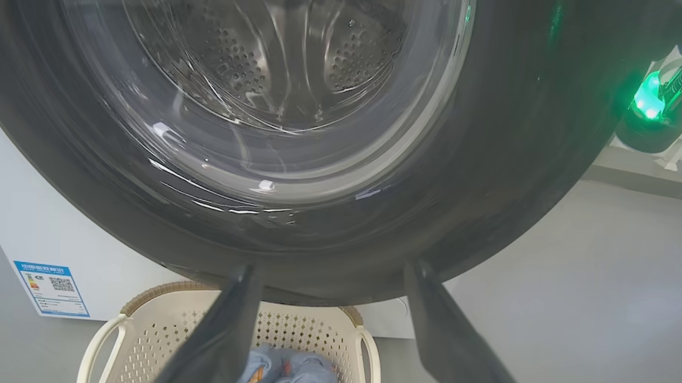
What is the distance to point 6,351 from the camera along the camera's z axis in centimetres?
46.8

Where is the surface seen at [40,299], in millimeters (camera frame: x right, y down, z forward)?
(-407, 147, 476)

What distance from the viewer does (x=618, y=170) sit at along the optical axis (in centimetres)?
129.2

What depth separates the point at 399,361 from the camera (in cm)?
57.5

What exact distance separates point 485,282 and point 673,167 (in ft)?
3.72

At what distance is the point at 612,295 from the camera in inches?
31.93

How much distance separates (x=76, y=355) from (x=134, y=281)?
0.15 meters

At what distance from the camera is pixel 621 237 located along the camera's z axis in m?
1.03

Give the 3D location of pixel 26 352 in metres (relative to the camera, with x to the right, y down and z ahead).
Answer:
(-0.429, 0.219, 0.473)

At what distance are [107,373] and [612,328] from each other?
885 mm

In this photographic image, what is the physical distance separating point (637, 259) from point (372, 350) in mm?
937

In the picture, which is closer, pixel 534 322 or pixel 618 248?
pixel 534 322

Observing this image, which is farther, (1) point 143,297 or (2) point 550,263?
(2) point 550,263

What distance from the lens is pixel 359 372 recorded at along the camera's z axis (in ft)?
1.36

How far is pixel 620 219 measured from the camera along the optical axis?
1.11 m

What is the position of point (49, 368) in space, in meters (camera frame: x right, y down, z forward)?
(-0.388, 0.236, 0.464)

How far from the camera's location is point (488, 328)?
0.67m

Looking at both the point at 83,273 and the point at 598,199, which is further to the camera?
the point at 598,199

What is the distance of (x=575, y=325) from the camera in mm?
714

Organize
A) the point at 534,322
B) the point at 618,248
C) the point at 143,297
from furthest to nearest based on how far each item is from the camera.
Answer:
the point at 618,248, the point at 534,322, the point at 143,297

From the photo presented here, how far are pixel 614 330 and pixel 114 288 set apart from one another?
2.985 ft

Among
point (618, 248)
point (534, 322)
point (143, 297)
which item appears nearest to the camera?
point (143, 297)

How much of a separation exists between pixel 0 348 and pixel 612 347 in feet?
3.35
